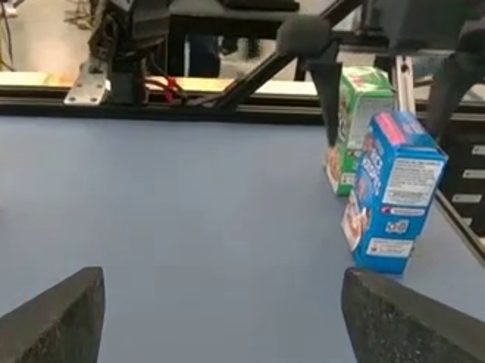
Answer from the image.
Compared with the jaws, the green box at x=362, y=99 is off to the right.
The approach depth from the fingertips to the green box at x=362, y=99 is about 37.3 centimetres.
